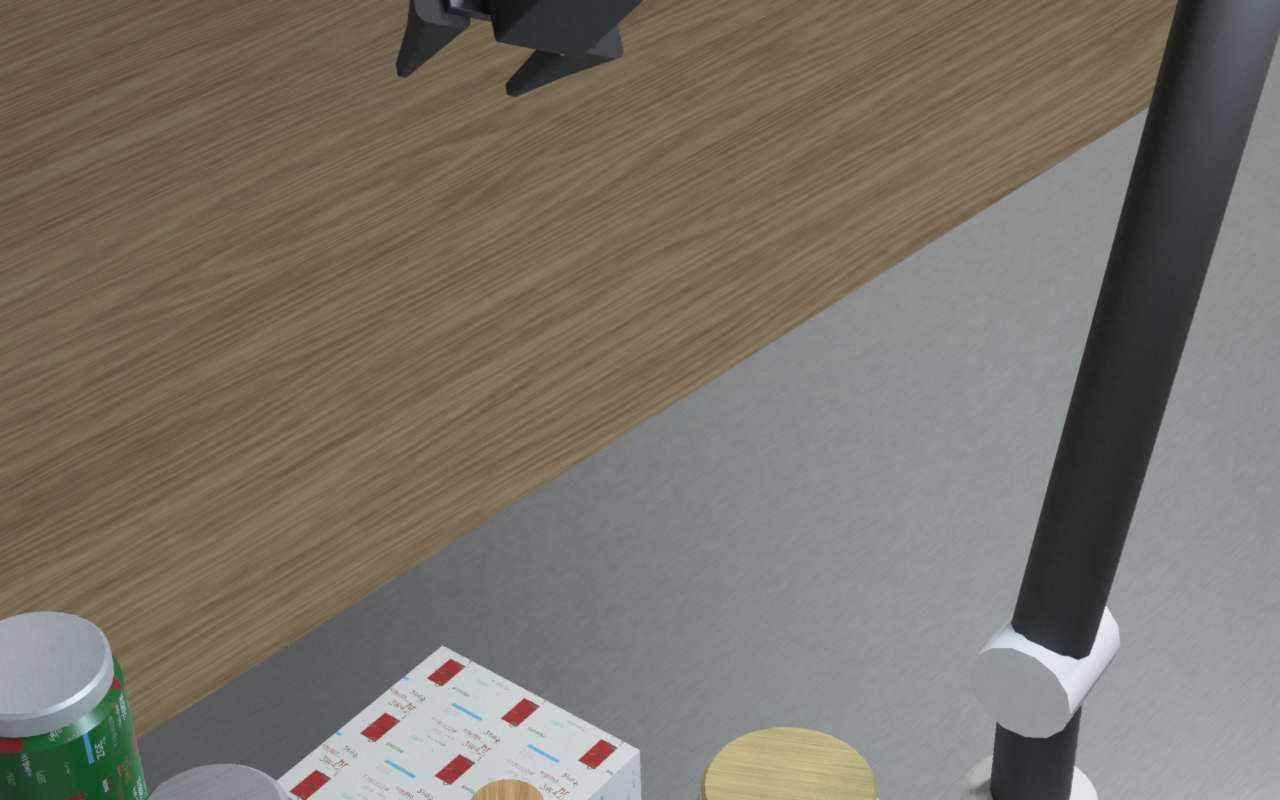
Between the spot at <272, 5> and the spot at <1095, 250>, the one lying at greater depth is the spot at <272, 5>.
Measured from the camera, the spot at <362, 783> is 1.16 m away.
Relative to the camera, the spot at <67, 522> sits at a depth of 2.77 m.
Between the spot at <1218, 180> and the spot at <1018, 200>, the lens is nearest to the spot at <1218, 180>.
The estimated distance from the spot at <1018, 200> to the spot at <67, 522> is 1.49 m.
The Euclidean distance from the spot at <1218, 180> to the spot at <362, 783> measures 0.53 m.
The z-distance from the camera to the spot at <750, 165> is 3.45 m.
